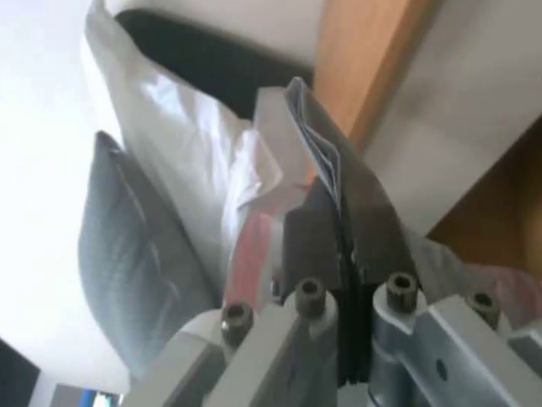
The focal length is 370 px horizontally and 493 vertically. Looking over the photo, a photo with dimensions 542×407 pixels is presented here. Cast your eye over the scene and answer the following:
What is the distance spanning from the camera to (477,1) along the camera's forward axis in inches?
10.17

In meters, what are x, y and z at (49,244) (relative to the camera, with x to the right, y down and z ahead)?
(-0.889, 0.123, 1.552)

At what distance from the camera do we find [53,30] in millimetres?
792

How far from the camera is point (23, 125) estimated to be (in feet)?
3.364

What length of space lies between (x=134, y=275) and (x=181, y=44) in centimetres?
34.5

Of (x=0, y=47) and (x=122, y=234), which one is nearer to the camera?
(x=122, y=234)

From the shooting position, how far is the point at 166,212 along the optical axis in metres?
0.700

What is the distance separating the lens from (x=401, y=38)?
27.1cm

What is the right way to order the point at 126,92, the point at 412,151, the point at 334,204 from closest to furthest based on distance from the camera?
the point at 334,204, the point at 412,151, the point at 126,92

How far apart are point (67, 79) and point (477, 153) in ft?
2.886

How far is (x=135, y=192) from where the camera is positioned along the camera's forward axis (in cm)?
67.3

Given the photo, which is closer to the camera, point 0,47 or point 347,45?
point 347,45

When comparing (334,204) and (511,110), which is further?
(511,110)

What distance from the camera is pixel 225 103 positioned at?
754 mm

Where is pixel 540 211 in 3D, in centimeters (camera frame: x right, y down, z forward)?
(42.3, 0.9, 54.2)

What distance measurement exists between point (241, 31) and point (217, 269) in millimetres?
354

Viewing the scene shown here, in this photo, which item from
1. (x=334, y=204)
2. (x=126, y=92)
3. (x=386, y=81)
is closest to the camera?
(x=334, y=204)

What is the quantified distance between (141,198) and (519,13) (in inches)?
23.56

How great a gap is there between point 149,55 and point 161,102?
0.324ft

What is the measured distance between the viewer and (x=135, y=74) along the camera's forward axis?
709mm

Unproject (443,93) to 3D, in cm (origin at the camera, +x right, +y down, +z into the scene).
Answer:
(15.7, -7.6, 32.2)

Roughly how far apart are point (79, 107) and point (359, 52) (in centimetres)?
81.1

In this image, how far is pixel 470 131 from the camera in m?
0.349
